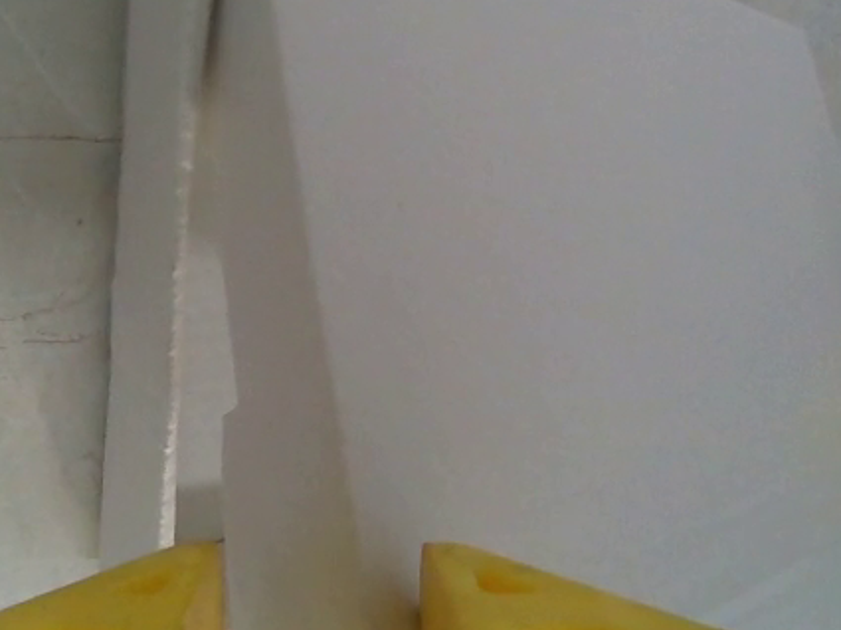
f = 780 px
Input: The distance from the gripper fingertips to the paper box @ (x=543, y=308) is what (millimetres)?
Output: My estimate: 62 mm.
